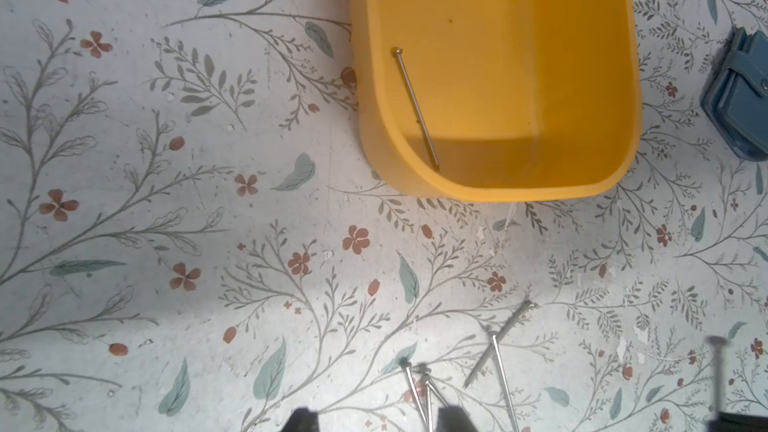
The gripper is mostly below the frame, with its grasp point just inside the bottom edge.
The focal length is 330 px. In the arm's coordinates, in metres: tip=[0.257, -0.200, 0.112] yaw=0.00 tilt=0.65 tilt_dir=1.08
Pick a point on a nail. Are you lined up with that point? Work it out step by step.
Nail: at (398, 52)
Where the gripper would land if it went straight down: (315, 347)
Offset right in the picture ≈ 0.047 m
Offset up in the picture ≈ 0.168 m
Picture right, in the arm's axes = (cos(yaw), sin(yaw)) = (cos(0.00), sin(0.00)) = (1.000, 0.000)
Picture up, in the arm's axes = (-sin(yaw), cos(yaw)) = (0.000, 1.000)
Move = offset right × picture right + offset up × picture up = 0.047 × (1.000, 0.000) + 0.168 × (0.000, 1.000) = (0.047, 0.168) m
Goal = tip + move = (0.257, -0.200) + (0.047, 0.168) = (0.304, -0.032) m
Distance to move = √(0.047² + 0.168²) = 0.174 m
Lined up (within 0.02 m)? 0.174 ≥ 0.02, so no
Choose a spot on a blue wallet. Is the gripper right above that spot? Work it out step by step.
Blue wallet: at (747, 95)
Where the gripper would land if it went straight down: (315, 347)
Offset right in the picture ≈ 0.398 m
Offset up in the picture ≈ 0.193 m
Picture right, in the arm's axes = (cos(yaw), sin(yaw)) = (cos(0.00), sin(0.00)) = (1.000, 0.000)
Picture up, in the arm's axes = (-sin(yaw), cos(yaw)) = (0.000, 1.000)
Move = offset right × picture right + offset up × picture up = 0.398 × (1.000, 0.000) + 0.193 × (0.000, 1.000) = (0.398, 0.193) m
Goal = tip + move = (0.257, -0.200) + (0.398, 0.193) = (0.655, -0.007) m
Distance to move = √(0.398² + 0.193²) = 0.442 m
Lined up (within 0.02 m)? 0.442 ≥ 0.02, so no
